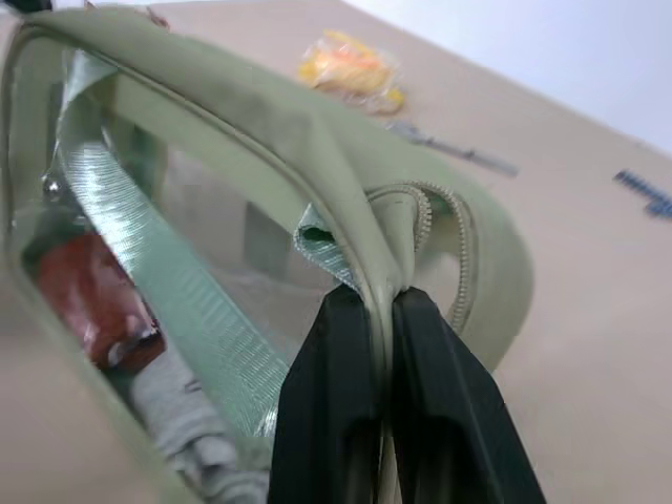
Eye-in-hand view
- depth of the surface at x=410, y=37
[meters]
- 0.688 meters
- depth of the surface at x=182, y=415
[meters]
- 0.167 meters
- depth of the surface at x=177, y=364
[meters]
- 0.171 meters
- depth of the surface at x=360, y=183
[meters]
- 0.100 meters
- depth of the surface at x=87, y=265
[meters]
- 0.203 meters
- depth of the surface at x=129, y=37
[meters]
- 0.136 meters
